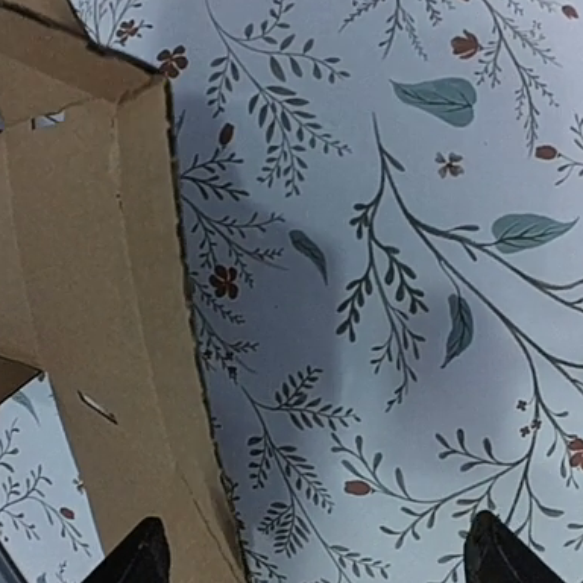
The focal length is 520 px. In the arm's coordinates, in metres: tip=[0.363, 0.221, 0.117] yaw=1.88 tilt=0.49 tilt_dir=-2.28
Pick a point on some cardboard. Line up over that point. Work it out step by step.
Cardboard: at (23, 249)
Spot straight below the gripper: (390, 404)
Offset right in the picture ≈ -0.142 m
Offset up in the picture ≈ 0.065 m
Picture right, in the arm's axes = (cos(yaw), sin(yaw)) = (cos(1.88), sin(1.88)) = (-0.304, 0.953)
Picture up, in the arm's axes = (-sin(yaw), cos(yaw)) = (-0.953, -0.304)
Move = offset right × picture right + offset up × picture up = -0.142 × (-0.304, 0.953) + 0.065 × (-0.953, -0.304) = (-0.019, -0.155) m
Goal = tip + move = (0.363, 0.221) + (-0.019, -0.155) = (0.344, 0.066) m
Length of the move = √((-0.019)² + (-0.155)²) = 0.156 m
Lined up already (within 0.02 m)? 0.156 ≥ 0.02, so no
